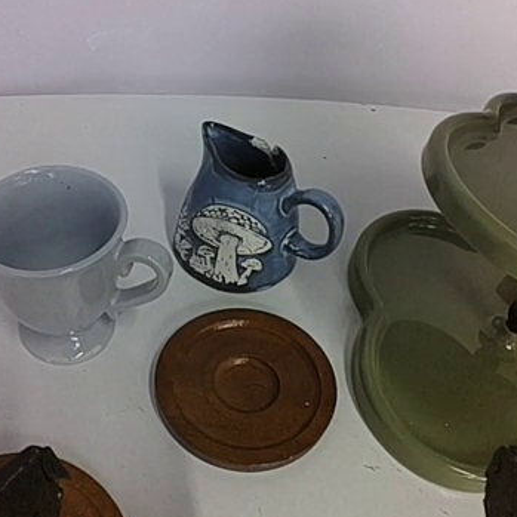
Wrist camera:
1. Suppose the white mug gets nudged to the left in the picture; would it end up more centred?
no
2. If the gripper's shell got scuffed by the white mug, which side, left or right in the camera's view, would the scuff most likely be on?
left
